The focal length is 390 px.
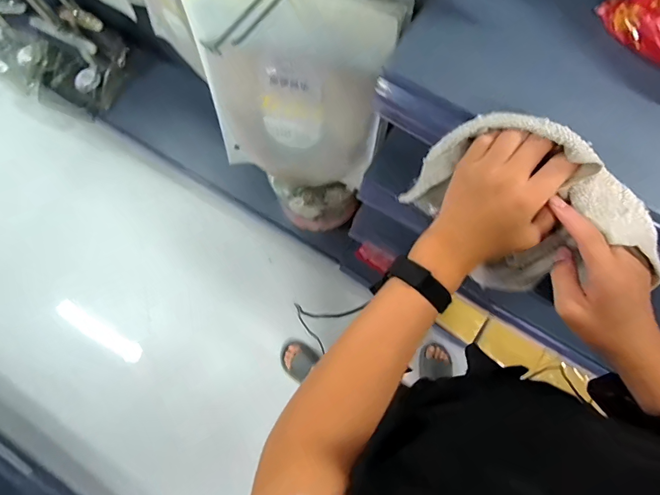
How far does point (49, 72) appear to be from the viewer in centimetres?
151.2

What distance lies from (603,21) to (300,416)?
0.502m

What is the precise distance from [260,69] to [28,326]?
1.492 metres

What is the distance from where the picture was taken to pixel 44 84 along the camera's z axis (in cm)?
151.1

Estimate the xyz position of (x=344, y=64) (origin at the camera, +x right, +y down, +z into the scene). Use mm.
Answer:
(28, -347, 712)

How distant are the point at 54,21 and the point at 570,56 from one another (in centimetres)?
158.7

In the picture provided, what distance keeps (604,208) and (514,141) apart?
0.097m

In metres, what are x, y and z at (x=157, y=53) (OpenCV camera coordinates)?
(-0.655, -0.738, 1.422)

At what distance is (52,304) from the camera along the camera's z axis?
165.0 centimetres

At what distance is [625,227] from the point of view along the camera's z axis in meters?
0.338

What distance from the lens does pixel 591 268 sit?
1.124 ft

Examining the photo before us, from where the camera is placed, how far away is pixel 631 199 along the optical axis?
34.0 cm

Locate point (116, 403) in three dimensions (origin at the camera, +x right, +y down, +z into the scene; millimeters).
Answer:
(-808, 586, 1524)

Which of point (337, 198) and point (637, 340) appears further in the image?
point (337, 198)

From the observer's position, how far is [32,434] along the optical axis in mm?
1376

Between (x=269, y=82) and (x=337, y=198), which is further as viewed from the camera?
(x=337, y=198)

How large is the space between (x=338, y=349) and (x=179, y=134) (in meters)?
1.314

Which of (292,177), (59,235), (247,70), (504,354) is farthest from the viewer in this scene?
(59,235)

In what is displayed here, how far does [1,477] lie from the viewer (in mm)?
1272

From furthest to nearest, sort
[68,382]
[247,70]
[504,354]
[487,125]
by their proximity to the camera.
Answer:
[68,382] > [504,354] > [247,70] > [487,125]

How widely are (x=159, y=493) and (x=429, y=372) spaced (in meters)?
1.064

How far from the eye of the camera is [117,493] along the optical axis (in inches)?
55.50

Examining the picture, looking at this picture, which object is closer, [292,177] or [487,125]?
[487,125]
